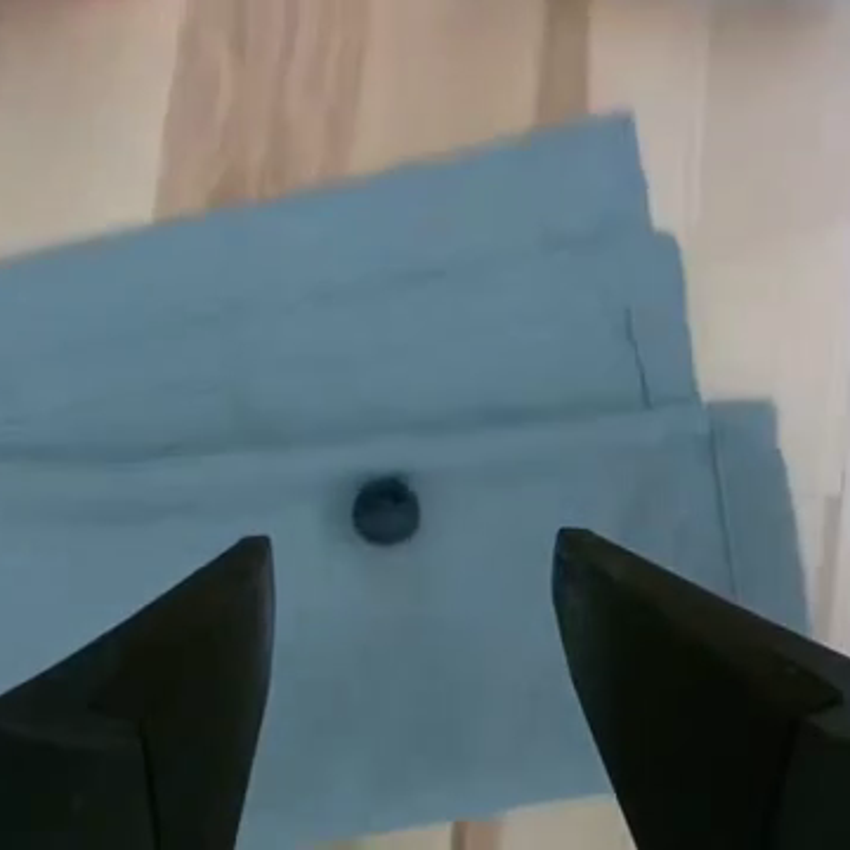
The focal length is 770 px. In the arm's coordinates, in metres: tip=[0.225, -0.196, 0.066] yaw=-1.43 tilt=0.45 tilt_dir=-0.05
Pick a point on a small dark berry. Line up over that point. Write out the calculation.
Small dark berry: pixel (386, 511)
Going straight down, the gripper lands at: (360, 544)
Offset right in the picture ~ 0.005 m
Offset up in the picture ~ 0.008 m
Picture right, in the arm's axes = (cos(yaw), sin(yaw)) = (cos(-1.43), sin(-1.43)) = (0.140, -0.990)
Picture up, in the arm's axes = (-sin(yaw), cos(yaw)) = (0.990, 0.140)
Move = offset right * picture right + offset up * picture up = 0.005 * (0.140, -0.990) + 0.008 * (0.990, 0.140) = (0.009, -0.004) m
New position = tip + move = (0.225, -0.196) + (0.009, -0.004) = (0.234, -0.200) m
Distance to move = sqrt(0.009**2 + (-0.004)**2) = 0.010 m
Lined up already (within 0.02 m)? 0.010 < 0.02, so yes
